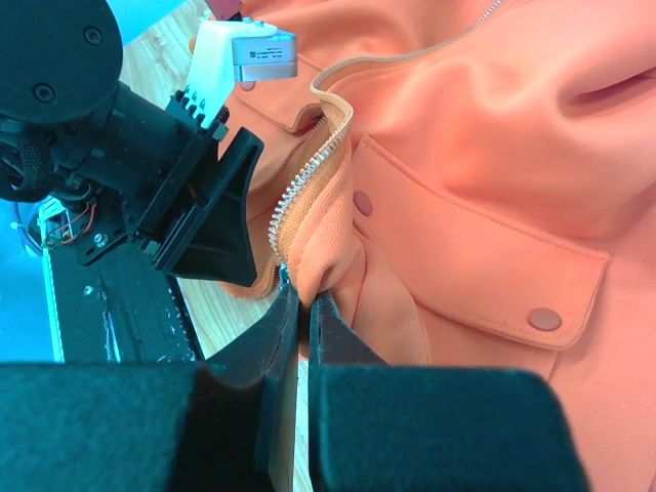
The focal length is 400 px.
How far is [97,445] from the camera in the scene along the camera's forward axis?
3.0 cm

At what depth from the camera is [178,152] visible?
0.227 metres

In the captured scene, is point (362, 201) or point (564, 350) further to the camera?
point (362, 201)

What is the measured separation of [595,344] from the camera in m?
0.200

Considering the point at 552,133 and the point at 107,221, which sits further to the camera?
the point at 107,221

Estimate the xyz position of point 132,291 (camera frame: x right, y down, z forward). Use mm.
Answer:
(-178, 44, 367)

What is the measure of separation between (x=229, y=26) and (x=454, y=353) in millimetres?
217

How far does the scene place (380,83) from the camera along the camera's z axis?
26.4cm

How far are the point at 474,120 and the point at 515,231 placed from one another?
6.9 cm

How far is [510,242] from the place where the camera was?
230 millimetres

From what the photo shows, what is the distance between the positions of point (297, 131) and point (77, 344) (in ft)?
0.908

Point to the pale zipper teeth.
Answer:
(292, 191)

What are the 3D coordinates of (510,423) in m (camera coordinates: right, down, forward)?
(0.015, 0.014, 0.032)

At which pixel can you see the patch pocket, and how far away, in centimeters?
[482,277], 23.1 centimeters

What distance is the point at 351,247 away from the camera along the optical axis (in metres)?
0.134

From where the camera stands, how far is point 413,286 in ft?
0.777

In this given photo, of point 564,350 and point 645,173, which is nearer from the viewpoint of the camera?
point 645,173

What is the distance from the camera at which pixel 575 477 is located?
3.0cm

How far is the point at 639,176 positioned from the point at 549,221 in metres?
0.047
